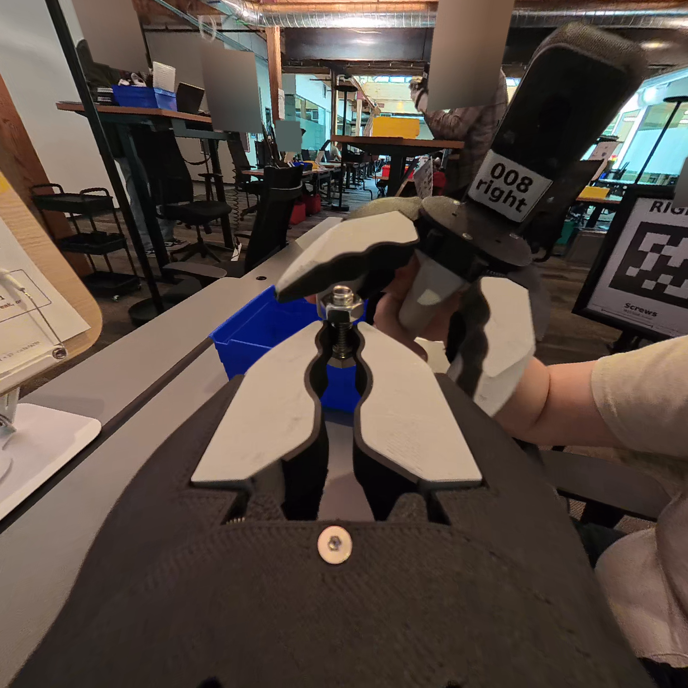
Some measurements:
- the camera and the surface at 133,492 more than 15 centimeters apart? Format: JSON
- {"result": false}
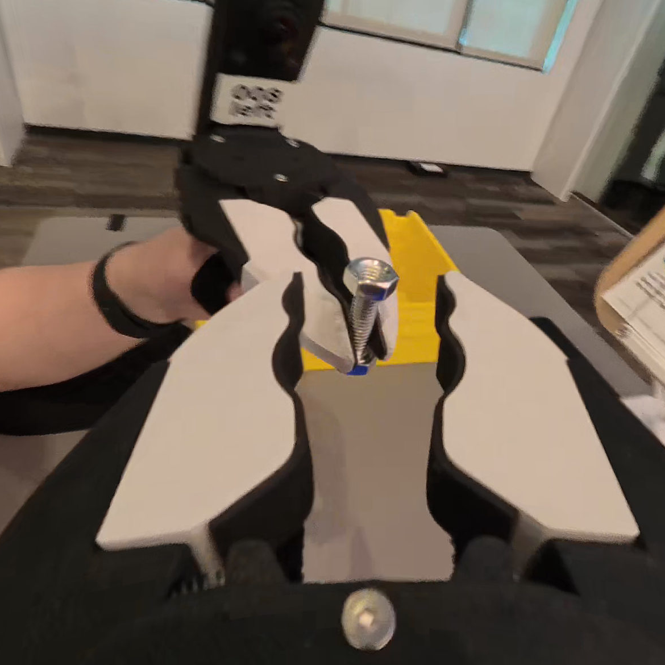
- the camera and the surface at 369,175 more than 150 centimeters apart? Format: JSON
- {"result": true}
